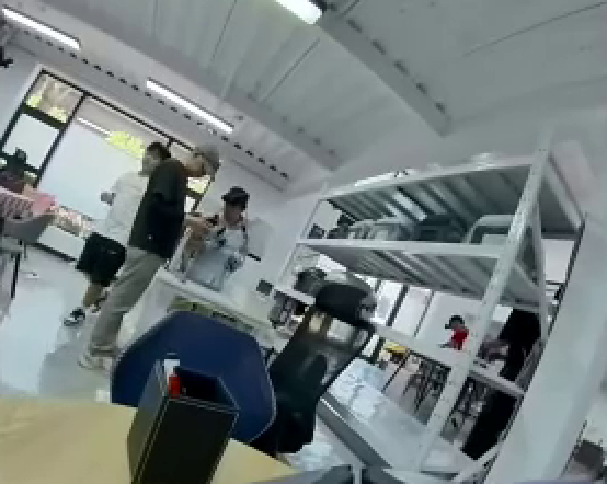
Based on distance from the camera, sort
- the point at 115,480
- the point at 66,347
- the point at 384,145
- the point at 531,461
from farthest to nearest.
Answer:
the point at 384,145 → the point at 66,347 → the point at 531,461 → the point at 115,480

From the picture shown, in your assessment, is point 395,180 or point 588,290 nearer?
point 588,290

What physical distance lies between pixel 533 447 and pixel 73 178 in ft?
20.20

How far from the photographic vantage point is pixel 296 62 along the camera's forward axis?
10.256 ft

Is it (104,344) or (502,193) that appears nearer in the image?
(502,193)

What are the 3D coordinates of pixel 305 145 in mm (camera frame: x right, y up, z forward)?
(14, 1270, 4403)

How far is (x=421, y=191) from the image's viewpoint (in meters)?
1.93

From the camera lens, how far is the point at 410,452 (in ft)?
3.83

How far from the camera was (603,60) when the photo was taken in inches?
56.10

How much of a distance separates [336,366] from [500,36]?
221.3cm

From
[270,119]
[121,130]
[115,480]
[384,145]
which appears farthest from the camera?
[121,130]

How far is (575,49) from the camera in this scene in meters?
1.50

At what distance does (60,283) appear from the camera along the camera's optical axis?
3.67 meters

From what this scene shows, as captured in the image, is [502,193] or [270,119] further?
[270,119]

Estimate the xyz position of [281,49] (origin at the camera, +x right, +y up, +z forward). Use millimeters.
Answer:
(-240, 1822, 3041)

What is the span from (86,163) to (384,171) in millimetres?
4433

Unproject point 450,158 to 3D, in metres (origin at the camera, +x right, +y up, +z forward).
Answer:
(1.179, 0.720, 2.575)

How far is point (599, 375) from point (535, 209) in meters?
0.78

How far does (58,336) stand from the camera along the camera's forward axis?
2.29 meters

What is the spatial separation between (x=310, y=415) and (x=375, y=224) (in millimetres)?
1277

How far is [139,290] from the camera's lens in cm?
216.5

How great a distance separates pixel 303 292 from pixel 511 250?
1771 mm

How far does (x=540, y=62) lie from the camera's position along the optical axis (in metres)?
1.75
